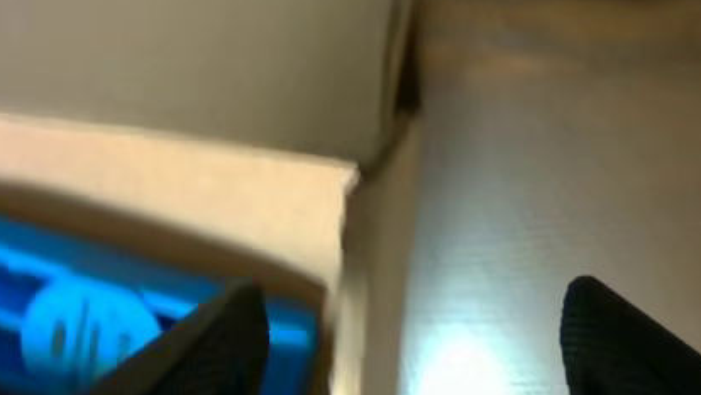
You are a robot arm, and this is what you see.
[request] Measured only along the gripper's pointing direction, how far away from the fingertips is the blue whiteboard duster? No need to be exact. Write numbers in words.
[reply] seventy-five millimetres
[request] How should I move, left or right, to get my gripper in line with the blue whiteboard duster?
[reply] left
